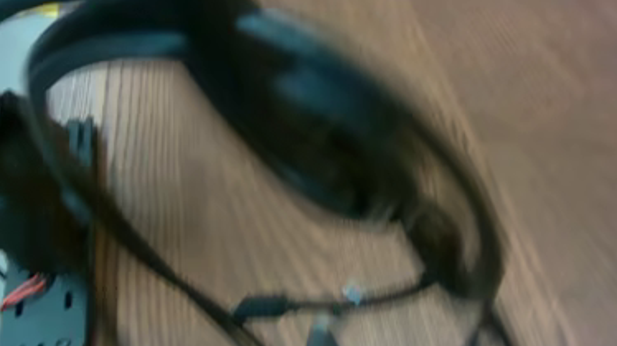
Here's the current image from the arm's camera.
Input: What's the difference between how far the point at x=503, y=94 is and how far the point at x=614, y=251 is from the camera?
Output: 105 mm
